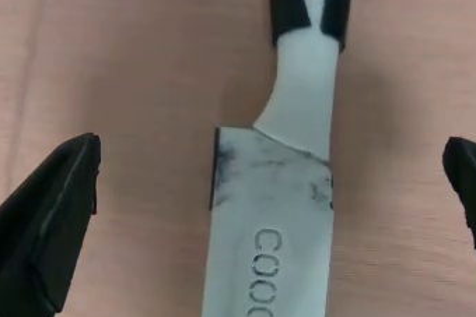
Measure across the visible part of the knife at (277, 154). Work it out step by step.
True size ≈ 3.9 cm
Edge pixels: (216, 150), (327, 159)
Size in pixels = √((327 - 216)² + (159 - 150)²) = 111 px
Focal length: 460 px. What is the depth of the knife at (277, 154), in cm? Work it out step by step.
Distance = focal length · true size / size in pixels = 460 · 3.9 / 111 = 16.2 cm
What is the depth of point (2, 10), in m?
0.191
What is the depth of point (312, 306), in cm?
15.2
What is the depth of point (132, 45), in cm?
18.9
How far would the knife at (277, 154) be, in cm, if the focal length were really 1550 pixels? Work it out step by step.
Distance = focal length · true size / size in pixels = 1550 · 3.9 / 111 = 54.5 cm
